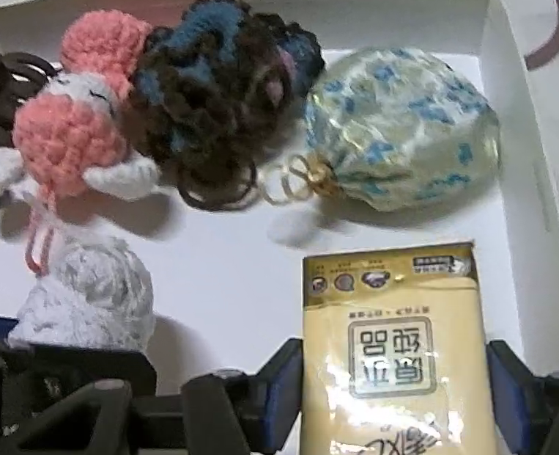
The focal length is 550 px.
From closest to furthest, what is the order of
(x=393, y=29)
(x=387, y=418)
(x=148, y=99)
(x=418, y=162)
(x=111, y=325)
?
(x=387, y=418) < (x=111, y=325) < (x=418, y=162) < (x=148, y=99) < (x=393, y=29)

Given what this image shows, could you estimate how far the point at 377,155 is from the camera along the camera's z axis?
8.23 inches

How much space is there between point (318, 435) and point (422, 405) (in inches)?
1.01

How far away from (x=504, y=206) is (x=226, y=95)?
0.13m

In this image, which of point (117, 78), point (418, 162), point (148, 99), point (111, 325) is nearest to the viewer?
point (111, 325)

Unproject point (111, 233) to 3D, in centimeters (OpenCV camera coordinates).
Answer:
(-7.9, 0.3, 24.9)

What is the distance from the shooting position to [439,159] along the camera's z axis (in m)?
0.21

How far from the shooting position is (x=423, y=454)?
114 millimetres

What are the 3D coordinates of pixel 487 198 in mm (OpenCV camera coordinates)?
(94, -13, 235)

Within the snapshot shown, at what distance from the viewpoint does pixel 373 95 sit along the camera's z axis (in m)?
0.23

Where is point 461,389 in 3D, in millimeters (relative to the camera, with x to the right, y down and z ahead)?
(41, 38, 119)

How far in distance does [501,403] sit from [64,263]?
0.13m

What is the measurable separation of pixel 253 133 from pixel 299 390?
142 mm

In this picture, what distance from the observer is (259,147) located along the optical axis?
10.10 inches

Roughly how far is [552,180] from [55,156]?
205 millimetres

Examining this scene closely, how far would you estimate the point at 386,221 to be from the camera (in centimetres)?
23.5

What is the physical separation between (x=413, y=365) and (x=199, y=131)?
0.14m

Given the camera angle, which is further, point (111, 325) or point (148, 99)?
point (148, 99)

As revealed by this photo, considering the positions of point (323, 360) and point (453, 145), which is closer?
point (323, 360)

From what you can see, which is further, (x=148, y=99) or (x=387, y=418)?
(x=148, y=99)

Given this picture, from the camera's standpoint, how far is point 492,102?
0.840 feet

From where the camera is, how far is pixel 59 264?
0.550 ft

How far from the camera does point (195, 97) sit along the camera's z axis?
8.93 inches
